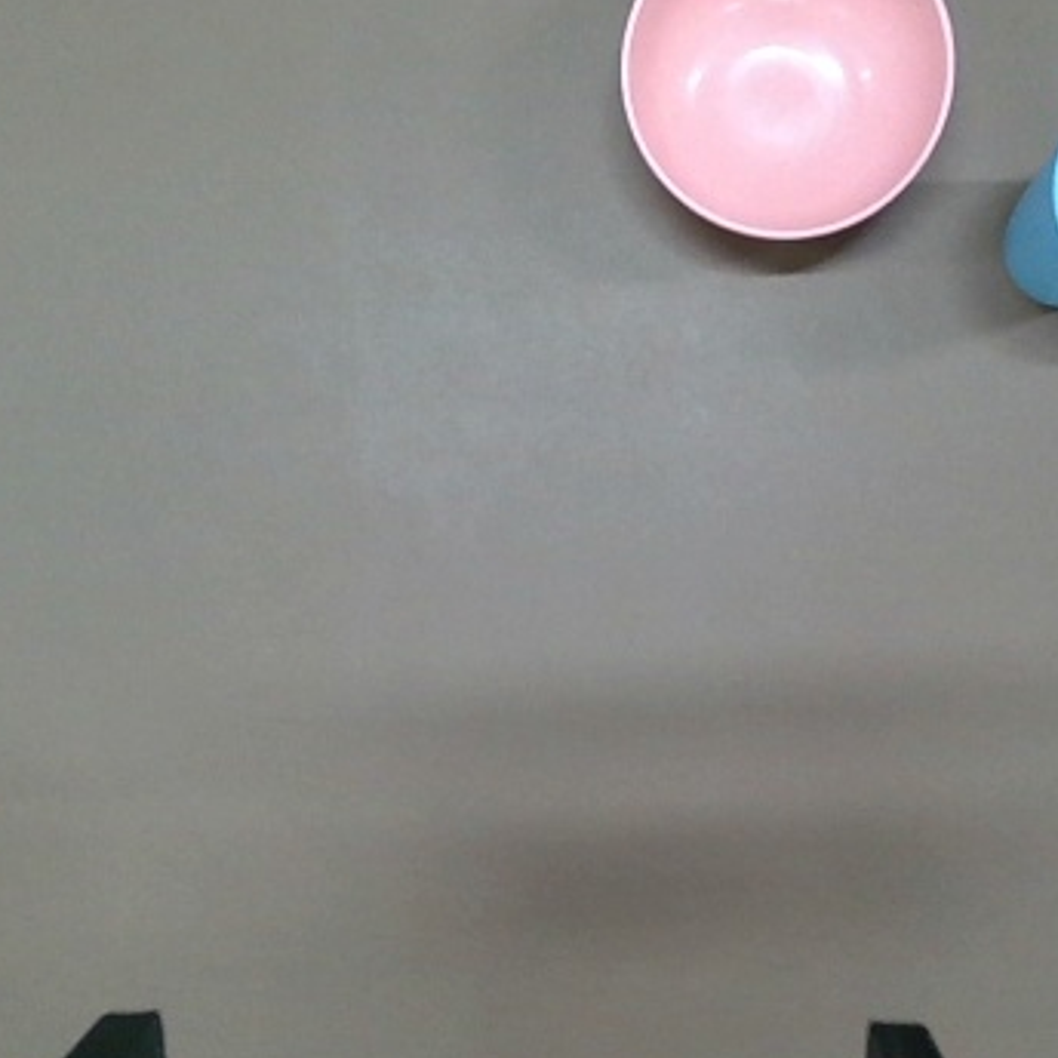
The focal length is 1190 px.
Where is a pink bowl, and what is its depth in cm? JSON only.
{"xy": [791, 26], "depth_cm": 51.4}
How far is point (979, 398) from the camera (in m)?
0.546
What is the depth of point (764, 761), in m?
0.566
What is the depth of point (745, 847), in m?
0.570
